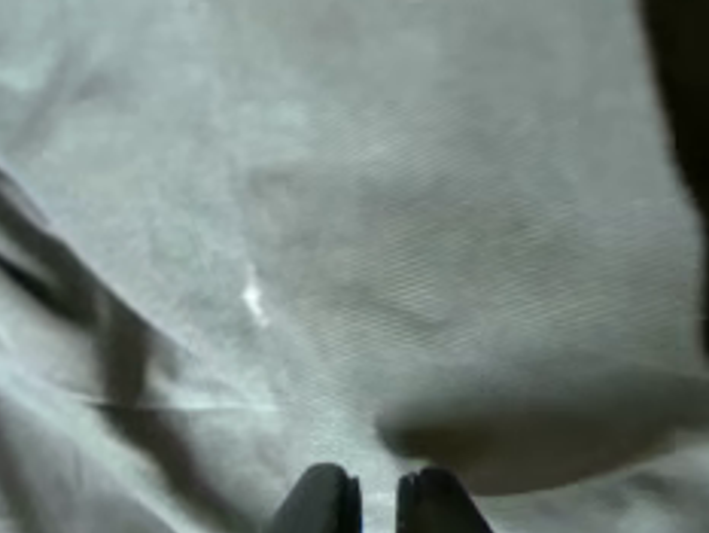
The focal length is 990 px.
Let me know the depth of the point at (683, 123).
[A] 205 mm [B] 82 mm [C] 324 mm [D] 130 mm
B
Camera-wise, the point at (707, 31) or the point at (445, 296), which is closer?
[A] the point at (707, 31) [B] the point at (445, 296)
A
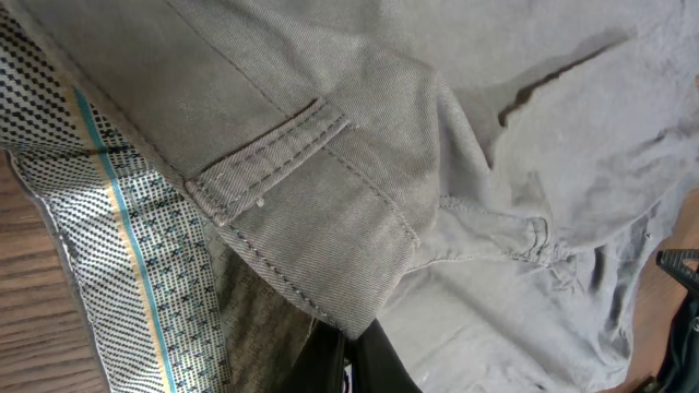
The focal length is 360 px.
Let me know the depth of the point at (547, 262).
[A] 160 mm [B] 54 mm [C] 277 mm [D] 93 mm
C
Camera-wise, the point at (595, 334) or the point at (517, 343), which is closer?
[A] the point at (517, 343) [B] the point at (595, 334)
A
